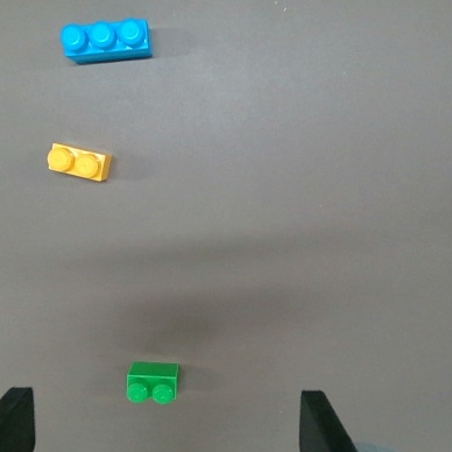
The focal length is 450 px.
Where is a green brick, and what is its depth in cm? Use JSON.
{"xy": [154, 382], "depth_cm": 56.4}
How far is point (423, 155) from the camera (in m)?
0.55
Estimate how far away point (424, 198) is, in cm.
55.4
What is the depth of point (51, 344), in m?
0.60
